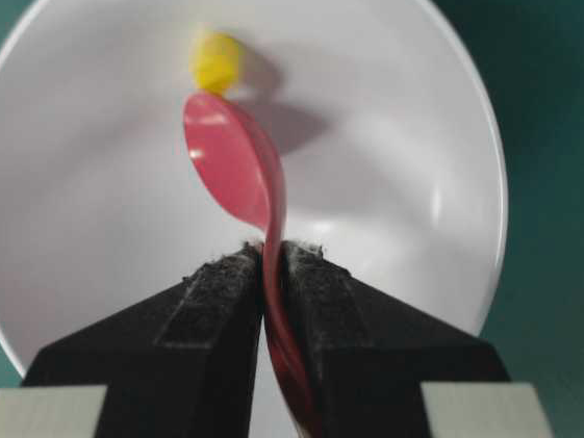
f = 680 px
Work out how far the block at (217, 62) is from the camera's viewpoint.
221 mm
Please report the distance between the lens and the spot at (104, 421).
77 mm
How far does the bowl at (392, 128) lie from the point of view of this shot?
212 mm
